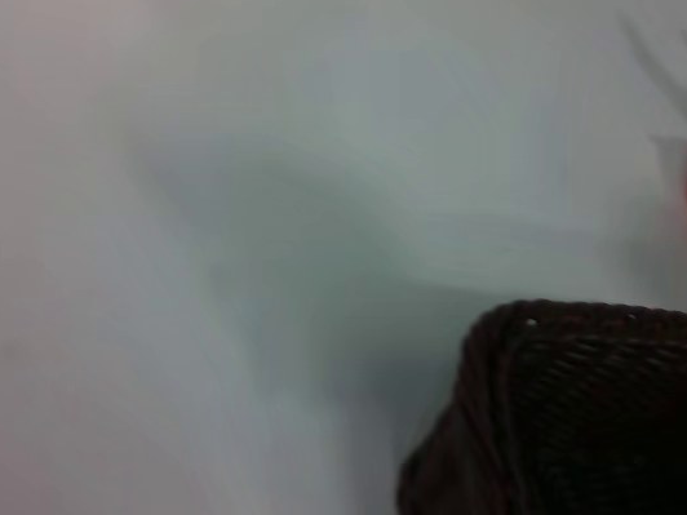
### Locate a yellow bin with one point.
This photo doesn't show any yellow bin.

